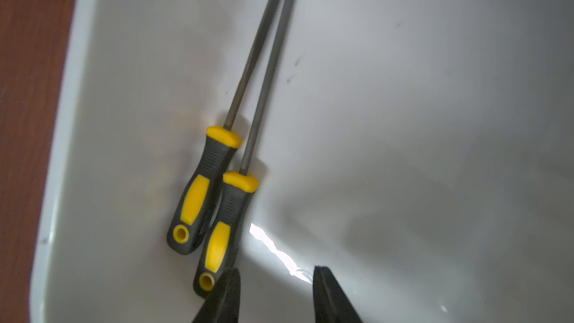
**Question:** Q: fingertip offset to the storage box seen at x=427, y=86 in gripper frame? (in metres)
**Answer:** right: 0.061 m, then up: 0.065 m, then forward: 0.038 m

